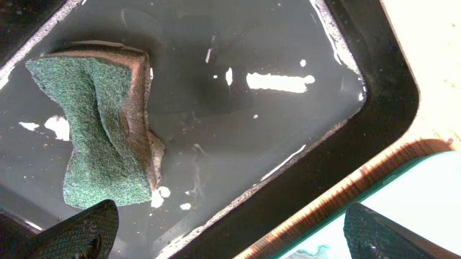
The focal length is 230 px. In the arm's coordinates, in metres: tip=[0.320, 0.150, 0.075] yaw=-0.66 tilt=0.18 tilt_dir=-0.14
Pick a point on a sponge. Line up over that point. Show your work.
Sponge: pixel (94, 78)
Spot straight below the gripper: (212, 139)
Offset right in the picture ≈ -0.063 m
Offset up in the picture ≈ 0.046 m
Picture right, in the arm's axes = (cos(yaw), sin(yaw)) = (cos(-0.66), sin(-0.66)) = (0.790, -0.613)
Picture up, in the arm's axes = (-sin(yaw), cos(yaw)) = (0.613, 0.790)
Move = offset right × picture right + offset up × picture up = -0.063 × (0.790, -0.613) + 0.046 × (0.613, 0.790) = (-0.022, 0.075) m
New position = tip + move = (0.320, 0.150) + (-0.022, 0.075) = (0.298, 0.225) m
Distance to move = √((-0.022)² + 0.075²) = 0.078 m
Lined up already (within 0.02 m)? 0.078 ≥ 0.02, so no
